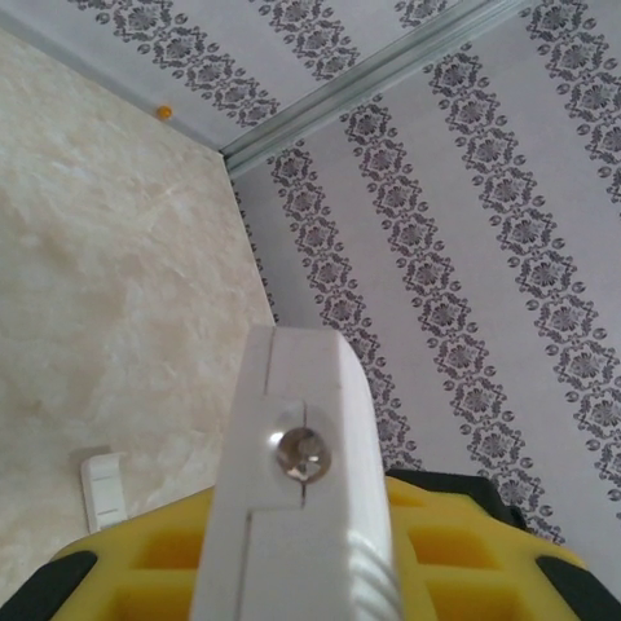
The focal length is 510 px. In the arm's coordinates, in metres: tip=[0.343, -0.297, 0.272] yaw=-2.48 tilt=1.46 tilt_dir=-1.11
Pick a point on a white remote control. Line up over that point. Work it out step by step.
White remote control: pixel (294, 427)
Going straight down, the gripper lands: left of the picture
Offset right in the picture ≈ -0.031 m (as if seen from straight overhead; perspective puts the point's pixel right of the landing spot)
Offset up in the picture ≈ -0.011 m
Picture right, in the arm's axes = (cos(yaw), sin(yaw)) = (cos(-2.48), sin(-2.48)) = (-0.789, -0.614)
Picture up, in the arm's axes = (-sin(yaw), cos(yaw)) = (0.614, -0.789)
Move = offset right × picture right + offset up × picture up = -0.031 × (-0.789, -0.614) + (-0.011) × (0.614, -0.789) = (0.018, 0.028) m
Goal = tip + move = (0.343, -0.297) + (0.018, 0.028) = (0.361, -0.269) m
Distance to move = √(0.018² + 0.028²) = 0.033 m
Lined up already (within 0.02 m)? 0.033 ≥ 0.02, so no
